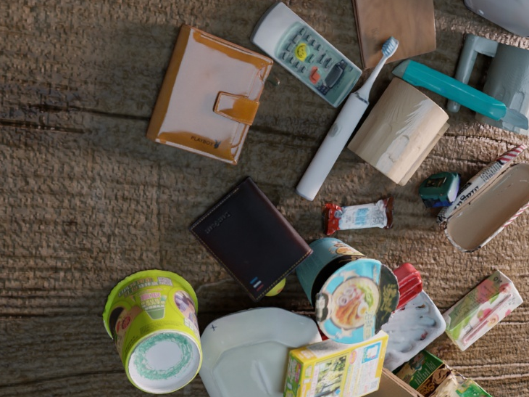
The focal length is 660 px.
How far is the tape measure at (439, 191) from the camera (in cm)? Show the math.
Opposite edges: (418, 189), (459, 189)
Actual size across the line of sight ≈ 5.4 cm
Size in pixels = 459 - 418 = 41 px
Depth = focal length * actual size / size in pixels = 660 * 5.4 / 41 = 86.9 cm
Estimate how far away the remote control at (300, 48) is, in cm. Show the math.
Opposite edges: (261, 17), (350, 91)
Actual size across the line of sight ≈ 13.5 cm
Size in pixels = sqrt((350 - 261)^2 + (91 - 17)^2) = 116 px
Depth = focal length * actual size / size in pixels = 660 * 13.5 / 116 = 76.8 cm
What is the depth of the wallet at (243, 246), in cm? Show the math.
Opposite edges: (214, 203), (282, 280)
Actual size across the line of sight ≈ 12.5 cm
Size in pixels = sqrt((282 - 214)^2 + (280 - 203)^2) = 103 px
Depth = focal length * actual size / size in pixels = 660 * 12.5 / 103 = 80.1 cm
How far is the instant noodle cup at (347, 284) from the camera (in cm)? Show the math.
Opposite edges: (296, 266), (388, 321)
Actual size across the line of sight ≈ 13.3 cm
Size in pixels = sqrt((388 - 296)^2 + (321 - 266)^2) = 107 px
Depth = focal length * actual size / size in pixels = 660 * 13.3 / 107 = 82.0 cm
